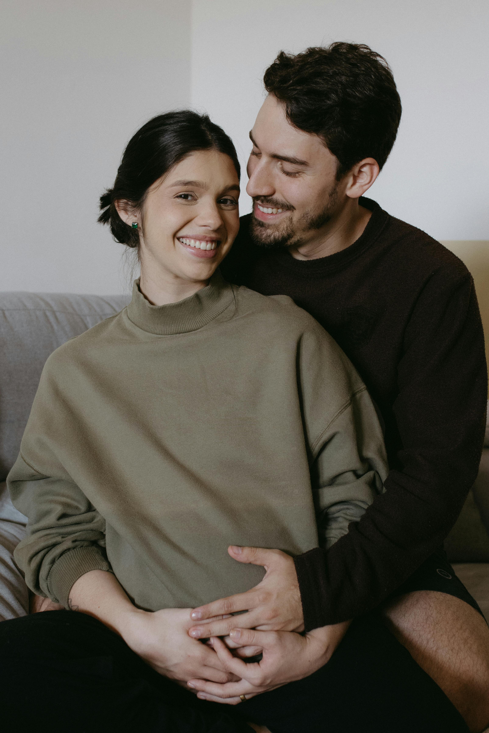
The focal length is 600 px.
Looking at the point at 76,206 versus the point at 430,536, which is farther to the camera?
the point at 76,206

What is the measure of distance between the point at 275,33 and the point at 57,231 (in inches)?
51.6

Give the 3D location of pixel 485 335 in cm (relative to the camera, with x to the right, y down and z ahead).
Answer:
(97, -12, 242)

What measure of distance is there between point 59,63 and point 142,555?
210 centimetres

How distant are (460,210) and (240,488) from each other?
1.73 meters

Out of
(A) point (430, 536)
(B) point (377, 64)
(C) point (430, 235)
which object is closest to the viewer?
(A) point (430, 536)

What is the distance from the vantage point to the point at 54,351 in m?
1.26

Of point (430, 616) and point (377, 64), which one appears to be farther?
point (377, 64)

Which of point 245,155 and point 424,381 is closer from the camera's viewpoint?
point 424,381

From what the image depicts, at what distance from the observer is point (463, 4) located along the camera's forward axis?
7.15 ft

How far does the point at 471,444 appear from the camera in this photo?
3.84 feet

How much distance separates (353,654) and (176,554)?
1.08 feet

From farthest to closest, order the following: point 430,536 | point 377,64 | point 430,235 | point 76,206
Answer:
point 76,206
point 430,235
point 377,64
point 430,536

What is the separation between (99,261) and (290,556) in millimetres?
1917

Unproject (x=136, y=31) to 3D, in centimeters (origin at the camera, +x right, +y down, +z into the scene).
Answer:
(-48, -149, 268)

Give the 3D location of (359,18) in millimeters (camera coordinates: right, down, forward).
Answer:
(457, -1378, 2391)

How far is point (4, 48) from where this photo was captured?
2.19m

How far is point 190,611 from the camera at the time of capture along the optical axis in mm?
971

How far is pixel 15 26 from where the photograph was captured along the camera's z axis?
2215mm

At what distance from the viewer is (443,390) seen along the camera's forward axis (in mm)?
1206

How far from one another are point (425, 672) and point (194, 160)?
97cm

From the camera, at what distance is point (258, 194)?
136cm

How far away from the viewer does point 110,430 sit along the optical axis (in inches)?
43.8
